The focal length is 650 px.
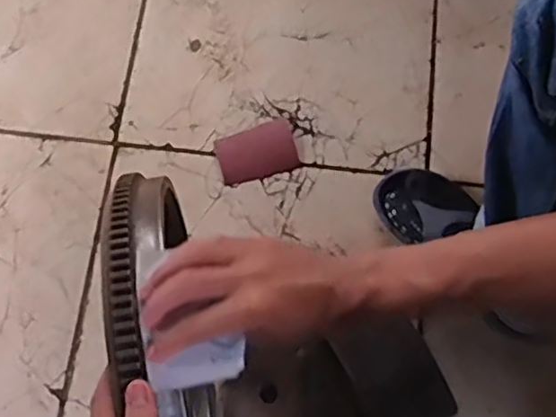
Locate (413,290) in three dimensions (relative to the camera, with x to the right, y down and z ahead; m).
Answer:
(0.090, 0.054, 0.424)

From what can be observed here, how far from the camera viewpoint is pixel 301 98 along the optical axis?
0.867 meters

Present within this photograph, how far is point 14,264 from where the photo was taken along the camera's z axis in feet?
2.640

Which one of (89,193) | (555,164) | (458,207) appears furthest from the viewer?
(89,193)

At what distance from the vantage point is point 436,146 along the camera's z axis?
83.5 cm

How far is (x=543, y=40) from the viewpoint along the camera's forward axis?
1.432 ft

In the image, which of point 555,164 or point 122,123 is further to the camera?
point 122,123

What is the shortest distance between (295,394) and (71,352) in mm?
271

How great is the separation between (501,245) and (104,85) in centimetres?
62.3

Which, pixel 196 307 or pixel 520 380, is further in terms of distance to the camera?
pixel 520 380

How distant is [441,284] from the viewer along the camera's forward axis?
16.46 inches

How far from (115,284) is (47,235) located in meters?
0.394

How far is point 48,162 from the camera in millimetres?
841

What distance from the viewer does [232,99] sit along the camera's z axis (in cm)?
85.9

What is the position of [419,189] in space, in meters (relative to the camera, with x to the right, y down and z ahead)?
(0.171, -0.023, 0.779)

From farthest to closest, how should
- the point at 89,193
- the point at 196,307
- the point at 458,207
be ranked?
the point at 89,193 → the point at 458,207 → the point at 196,307

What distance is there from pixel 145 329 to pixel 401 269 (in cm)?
18.0

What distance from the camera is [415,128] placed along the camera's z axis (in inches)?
33.29

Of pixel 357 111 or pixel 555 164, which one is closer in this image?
pixel 555 164

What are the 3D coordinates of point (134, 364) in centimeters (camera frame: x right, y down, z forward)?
(-9.7, 10.5, 44.3)

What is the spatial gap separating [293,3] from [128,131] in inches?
11.33

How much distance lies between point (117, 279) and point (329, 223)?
1.326 ft

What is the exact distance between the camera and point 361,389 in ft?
2.280
